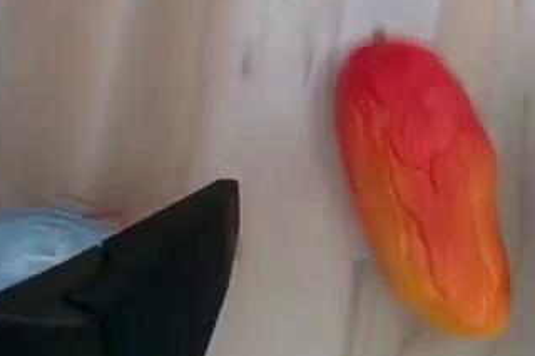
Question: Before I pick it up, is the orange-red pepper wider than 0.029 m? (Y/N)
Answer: Y

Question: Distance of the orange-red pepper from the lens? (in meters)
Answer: 0.191 m

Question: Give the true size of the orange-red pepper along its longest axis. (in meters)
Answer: 0.116 m

